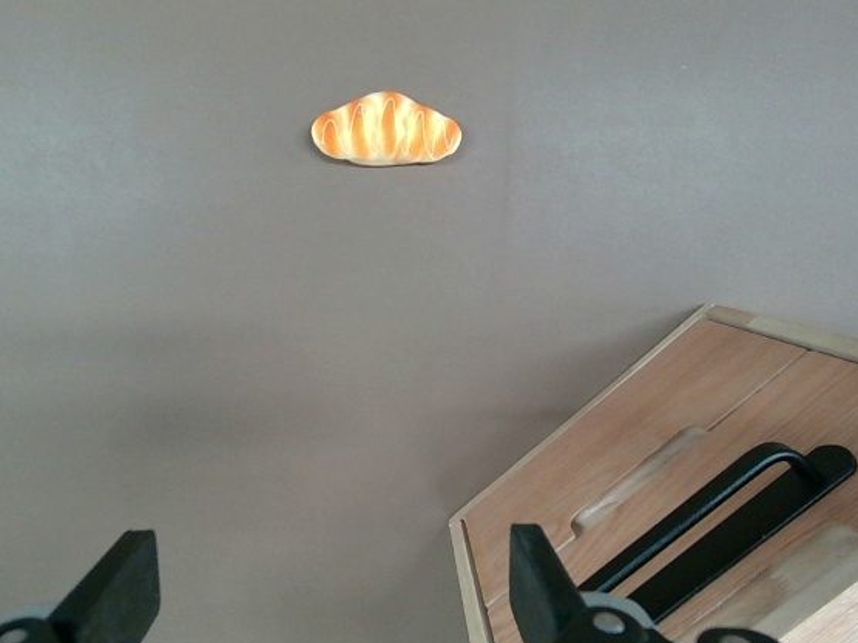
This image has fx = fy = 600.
How far are the gripper fingertips from the croissant at [386, 133]? In cm, please.
Answer: 40.1 cm
Gripper needs to go left or right to reach the handle at [735, 526]?
Answer: Right
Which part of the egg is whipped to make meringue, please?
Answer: The egg white
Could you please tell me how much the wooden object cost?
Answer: I'm afraid the photo doesn't show what it cost.
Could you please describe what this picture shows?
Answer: A bread-shaped item with white squiggles lies on a plain grey surface, with a wooden box-like object with a black handle at the lower right and dark gripper fingers along the bottom edge.
How much farther forward along the approach axis is the handle at [735, 526] than the fingertips? In cm, please.
Answer: 16.1 cm
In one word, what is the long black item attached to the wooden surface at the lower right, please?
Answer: Handle
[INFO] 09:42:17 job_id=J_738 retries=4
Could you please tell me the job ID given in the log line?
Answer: J_738
